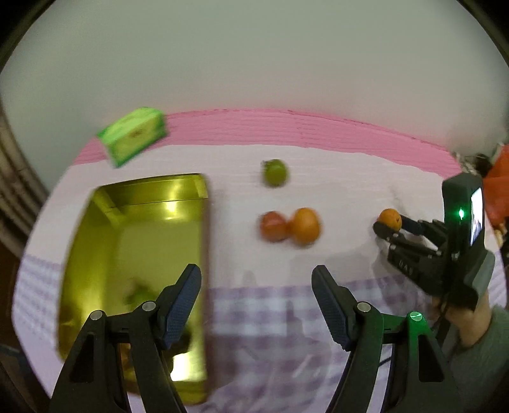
[request] Looking at the green tissue pack near (143, 126) and the green fruit near (274, 168), which would measure shorter in length if you took a ruler to it?
[reply] green fruit
[request] left or right: which way does the green fruit near (274, 168) go to reach the green tissue pack near (143, 126)?
[reply] left
